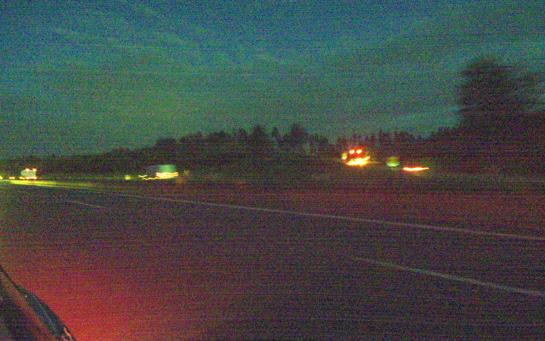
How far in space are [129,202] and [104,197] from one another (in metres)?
5.01

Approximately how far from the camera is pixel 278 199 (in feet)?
40.3

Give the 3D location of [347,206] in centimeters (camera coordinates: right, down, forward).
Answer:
(283, 128, 1007)

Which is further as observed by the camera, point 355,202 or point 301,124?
point 301,124

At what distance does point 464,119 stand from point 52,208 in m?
52.3

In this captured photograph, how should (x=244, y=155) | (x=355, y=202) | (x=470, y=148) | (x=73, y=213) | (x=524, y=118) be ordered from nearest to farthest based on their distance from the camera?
(x=355, y=202) < (x=73, y=213) < (x=524, y=118) < (x=470, y=148) < (x=244, y=155)

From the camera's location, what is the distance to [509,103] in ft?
125

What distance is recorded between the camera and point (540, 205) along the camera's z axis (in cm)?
685

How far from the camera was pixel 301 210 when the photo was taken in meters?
10.7

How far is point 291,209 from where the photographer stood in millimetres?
10755

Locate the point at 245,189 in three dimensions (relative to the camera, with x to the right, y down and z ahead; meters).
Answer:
(-1.11, 0.93, 13.73)

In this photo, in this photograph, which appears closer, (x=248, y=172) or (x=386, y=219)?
(x=386, y=219)

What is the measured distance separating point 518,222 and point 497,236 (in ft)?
5.65

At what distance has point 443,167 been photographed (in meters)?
48.6

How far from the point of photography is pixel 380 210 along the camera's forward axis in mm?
9235

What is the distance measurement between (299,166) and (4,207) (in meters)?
34.3

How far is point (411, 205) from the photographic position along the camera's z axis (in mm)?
8754

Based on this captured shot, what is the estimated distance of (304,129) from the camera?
166 ft

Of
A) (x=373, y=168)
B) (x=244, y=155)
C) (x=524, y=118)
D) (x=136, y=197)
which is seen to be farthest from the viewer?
(x=244, y=155)

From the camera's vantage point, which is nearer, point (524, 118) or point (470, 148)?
point (524, 118)

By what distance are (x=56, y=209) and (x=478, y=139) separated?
49078 mm

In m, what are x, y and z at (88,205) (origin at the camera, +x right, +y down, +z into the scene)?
(-8.71, 1.69, 13.71)

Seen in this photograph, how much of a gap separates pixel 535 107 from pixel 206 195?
44.2 m
